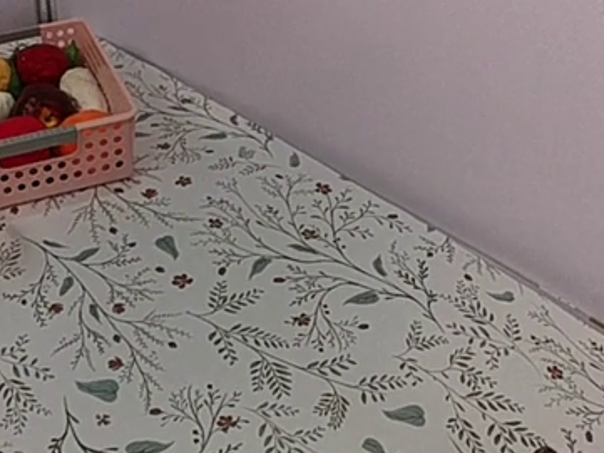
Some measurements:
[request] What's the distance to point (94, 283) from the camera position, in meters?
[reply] 0.462 m from the camera.
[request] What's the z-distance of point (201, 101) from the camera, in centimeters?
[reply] Somewhere near 71.6 cm.
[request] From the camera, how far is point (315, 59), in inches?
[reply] I'd say 23.6 in.
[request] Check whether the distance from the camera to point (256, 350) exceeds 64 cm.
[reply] No
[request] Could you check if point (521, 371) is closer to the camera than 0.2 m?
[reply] No
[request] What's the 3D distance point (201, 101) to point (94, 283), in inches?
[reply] Approximately 13.1 in.
